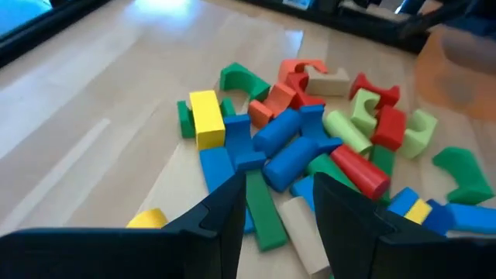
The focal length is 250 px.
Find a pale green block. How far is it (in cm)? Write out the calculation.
Position in the image: (339, 127)
Edge pixels: (327, 114), (365, 153)
Apparent span = √((365 − 327)² + (153 − 114)²) = 54 px
True span ≈ 6.3 cm
Distance from the camera = focal length × true span ÷ apparent span = 250 × 6.3 ÷ 54 = 29.2 cm
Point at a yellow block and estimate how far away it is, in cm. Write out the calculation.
Position in the image: (209, 122)
Edge pixels: (194, 121), (221, 117)
Apparent span = √((221 − 194)² + (121 − 117)²) = 27 px
True span ≈ 2.9 cm
Distance from the camera = focal length × true span ÷ apparent span = 250 × 2.9 ÷ 27 = 26.9 cm
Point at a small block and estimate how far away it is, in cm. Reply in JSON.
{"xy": [404, 201], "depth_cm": 24.8}
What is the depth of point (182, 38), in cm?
39.6
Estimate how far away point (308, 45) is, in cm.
44.0
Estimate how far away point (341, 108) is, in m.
0.35
